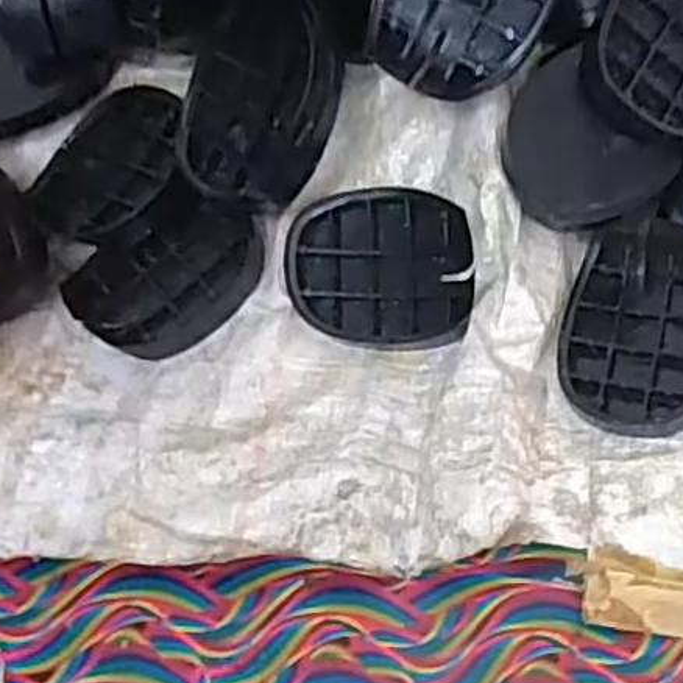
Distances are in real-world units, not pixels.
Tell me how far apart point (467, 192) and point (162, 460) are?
22.3cm

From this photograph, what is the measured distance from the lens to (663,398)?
1.545ft

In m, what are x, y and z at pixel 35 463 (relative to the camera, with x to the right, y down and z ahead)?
(-0.161, 0.068, 0.525)

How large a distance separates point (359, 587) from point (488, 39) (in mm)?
303

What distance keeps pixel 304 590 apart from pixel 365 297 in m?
0.180

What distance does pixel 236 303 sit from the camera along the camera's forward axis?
1.910ft

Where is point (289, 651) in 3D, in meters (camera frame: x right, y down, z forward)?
(-0.026, 0.149, 0.437)

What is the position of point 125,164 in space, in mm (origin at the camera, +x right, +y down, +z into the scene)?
(-127, -104, 623)

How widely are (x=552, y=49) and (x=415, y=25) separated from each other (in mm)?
76

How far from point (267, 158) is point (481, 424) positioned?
0.668 ft

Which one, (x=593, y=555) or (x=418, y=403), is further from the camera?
(x=418, y=403)

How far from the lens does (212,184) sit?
570 millimetres

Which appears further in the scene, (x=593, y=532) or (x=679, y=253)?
(x=679, y=253)

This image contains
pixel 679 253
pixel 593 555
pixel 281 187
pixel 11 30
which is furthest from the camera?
pixel 11 30

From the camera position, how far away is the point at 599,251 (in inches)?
20.70

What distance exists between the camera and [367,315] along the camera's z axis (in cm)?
54.8

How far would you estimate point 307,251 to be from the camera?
57.1cm

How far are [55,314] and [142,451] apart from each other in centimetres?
12.7

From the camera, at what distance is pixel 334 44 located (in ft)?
1.781

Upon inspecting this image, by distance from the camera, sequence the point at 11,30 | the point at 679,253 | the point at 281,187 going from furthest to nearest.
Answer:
the point at 11,30, the point at 281,187, the point at 679,253

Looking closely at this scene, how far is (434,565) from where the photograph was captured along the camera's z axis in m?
0.443

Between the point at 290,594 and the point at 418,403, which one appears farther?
the point at 418,403

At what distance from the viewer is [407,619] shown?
1.429 ft
